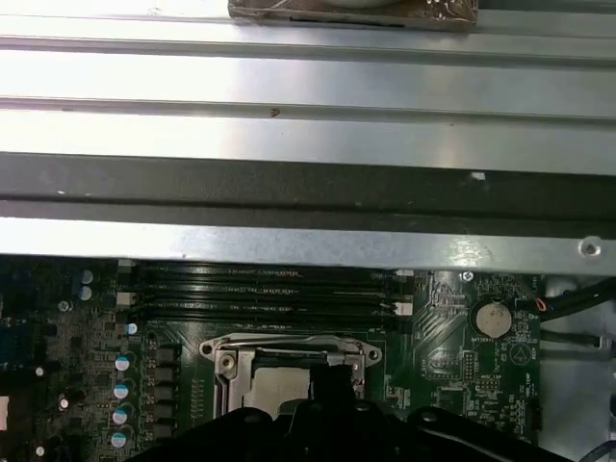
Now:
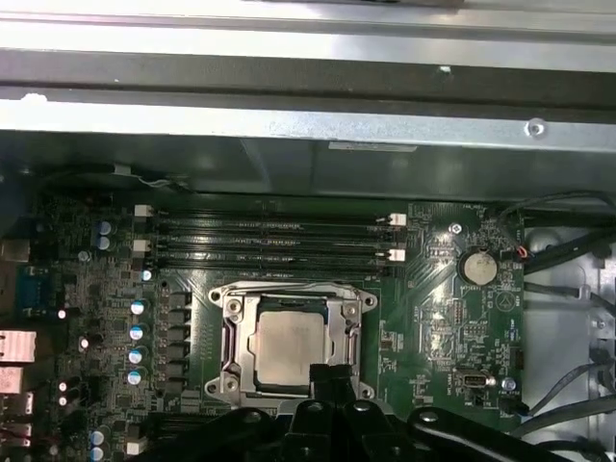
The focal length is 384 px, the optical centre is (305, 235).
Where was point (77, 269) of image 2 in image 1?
[57, 320]
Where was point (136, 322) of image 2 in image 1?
[121, 378]
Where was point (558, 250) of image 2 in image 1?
[577, 297]
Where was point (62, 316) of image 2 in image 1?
[40, 373]
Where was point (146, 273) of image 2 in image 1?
[132, 326]
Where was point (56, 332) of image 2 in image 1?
[34, 390]
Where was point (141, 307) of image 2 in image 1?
[126, 363]
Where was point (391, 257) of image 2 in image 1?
[397, 311]
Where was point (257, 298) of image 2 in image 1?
[252, 353]
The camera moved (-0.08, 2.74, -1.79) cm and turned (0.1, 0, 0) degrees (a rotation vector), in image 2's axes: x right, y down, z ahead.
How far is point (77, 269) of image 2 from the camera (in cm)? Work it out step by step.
Match in image 1: (57, 320)
Lens distortion: small
With the camera's turn undone = (57, 320) rotated by (-0.1, 0, 0) degrees = (57, 321)
Parallax in y = 321 - 269 = 52 px
Pixels from centre = 321 - 235 = 86 px
Depth = (focal length * move down - pixels from centre * move ahead) / parallax = (384 * 2.74 - 86 * (-1.79)) / 52 = (1052.16 - (-153.94)) / 52 = 1206.1 / 52 = 23.2 cm
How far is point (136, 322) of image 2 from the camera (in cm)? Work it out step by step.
Match in image 1: (121, 378)
Lens distortion: small
With the camera's turn undone = (121, 378) rotated by (-0.1, 0, 0) degrees = (121, 379)
Parallax in y = 379 - 322 = 57 px
Pixels from centre = 379 - 235 = 144 px
Depth = (focal length * move down - pixels from centre * move ahead) / parallax = (384 * 2.74 - 144 * (-1.79)) / 57 = (1052.16 - (-257.76)) / 57 = 1309.92 / 57 = 23.0 cm
